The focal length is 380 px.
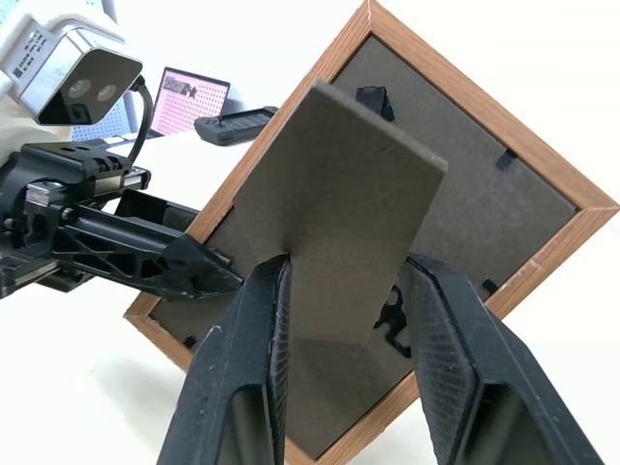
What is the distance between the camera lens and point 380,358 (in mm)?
155

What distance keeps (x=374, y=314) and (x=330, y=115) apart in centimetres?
6.6

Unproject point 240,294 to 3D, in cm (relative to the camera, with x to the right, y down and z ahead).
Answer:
(-1.3, 1.3, 7.8)

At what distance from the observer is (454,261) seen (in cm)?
14.2

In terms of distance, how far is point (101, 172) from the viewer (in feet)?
0.518

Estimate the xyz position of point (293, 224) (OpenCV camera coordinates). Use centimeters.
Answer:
(-0.3, -0.2, 9.7)

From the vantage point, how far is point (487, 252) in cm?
13.9

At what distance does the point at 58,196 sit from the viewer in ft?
0.473

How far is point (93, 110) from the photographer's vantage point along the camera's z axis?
15.4 centimetres

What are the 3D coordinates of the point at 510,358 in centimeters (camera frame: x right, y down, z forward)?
(3.3, 2.0, 6.1)

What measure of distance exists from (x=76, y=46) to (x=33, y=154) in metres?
0.047

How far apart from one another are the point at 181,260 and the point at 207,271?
0.011 m

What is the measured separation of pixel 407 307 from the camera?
9.5 centimetres

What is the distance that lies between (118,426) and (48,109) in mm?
194

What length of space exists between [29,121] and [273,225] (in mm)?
116

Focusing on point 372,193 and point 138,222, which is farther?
point 138,222

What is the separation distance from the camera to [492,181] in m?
0.135

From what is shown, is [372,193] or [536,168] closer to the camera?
[372,193]

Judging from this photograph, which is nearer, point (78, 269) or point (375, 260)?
point (375, 260)

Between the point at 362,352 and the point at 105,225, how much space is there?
4.38 inches

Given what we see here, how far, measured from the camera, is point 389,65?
0.137 m
